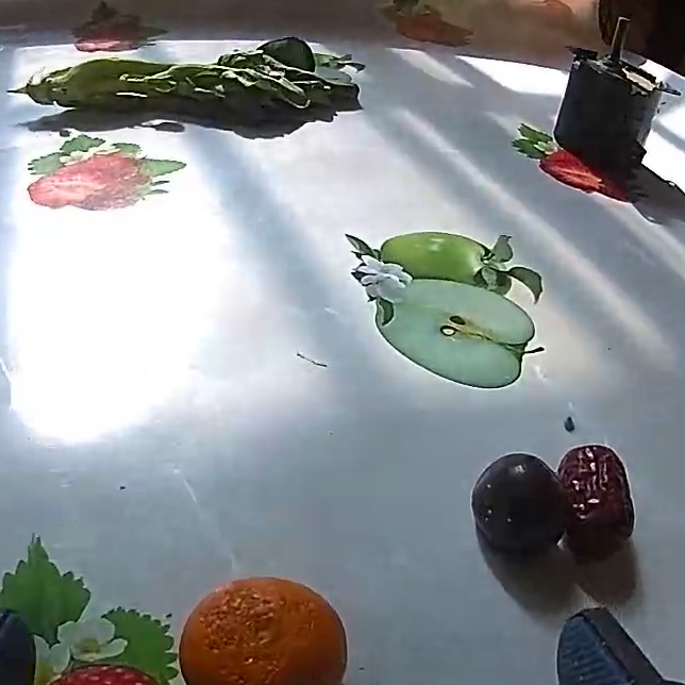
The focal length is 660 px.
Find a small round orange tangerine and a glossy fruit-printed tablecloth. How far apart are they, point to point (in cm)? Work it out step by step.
Small round orange tangerine: at (264, 652), depth: about 11.8 cm
Glossy fruit-printed tablecloth: at (110, 304), depth: about 21.8 cm
Difference in the image plane: about 10.3 cm
Depth difference = 21.8 - 11.8 = 10.0 cm
Total distance = sqrt(difference in the image plane^2 + depth difference^2) = sqrt(10.3^2 + 10.0^2) = 14.4 cm
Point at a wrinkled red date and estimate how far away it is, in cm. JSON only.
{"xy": [596, 487], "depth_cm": 15.7}
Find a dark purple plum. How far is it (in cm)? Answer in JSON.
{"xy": [519, 501], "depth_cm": 15.3}
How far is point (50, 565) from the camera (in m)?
0.152
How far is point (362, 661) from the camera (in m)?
0.142
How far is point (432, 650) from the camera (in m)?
0.145
